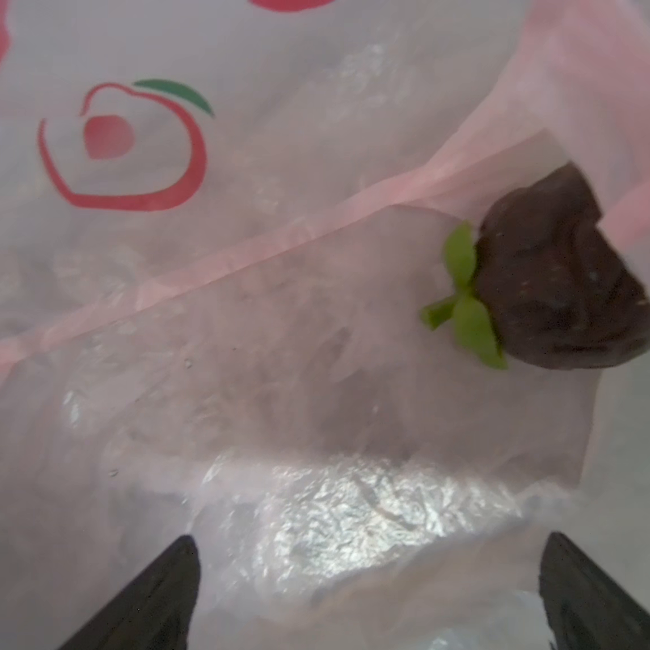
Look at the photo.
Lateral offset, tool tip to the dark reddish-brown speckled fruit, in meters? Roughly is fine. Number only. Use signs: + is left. -0.06
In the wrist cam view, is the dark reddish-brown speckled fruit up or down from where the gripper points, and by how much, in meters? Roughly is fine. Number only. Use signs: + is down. -0.04
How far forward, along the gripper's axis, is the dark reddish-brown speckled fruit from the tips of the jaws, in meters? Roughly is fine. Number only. 0.04
